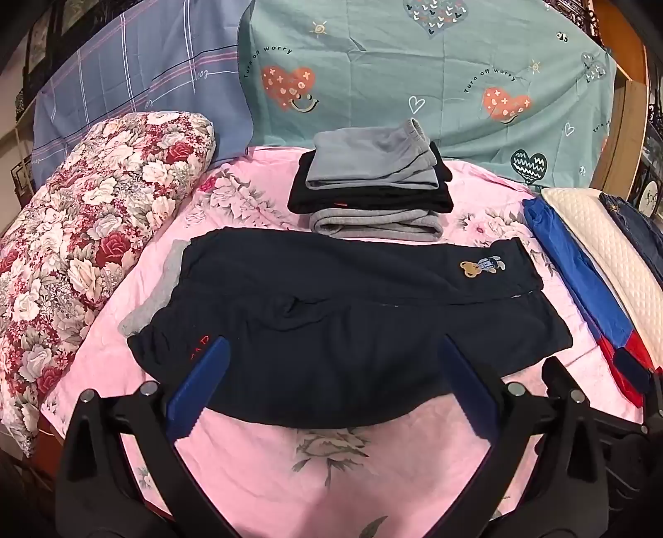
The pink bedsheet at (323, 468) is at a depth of 18cm.
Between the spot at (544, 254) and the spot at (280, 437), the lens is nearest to the spot at (280, 437).
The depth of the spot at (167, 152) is 45cm.
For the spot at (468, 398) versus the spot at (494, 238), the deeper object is the spot at (494, 238).
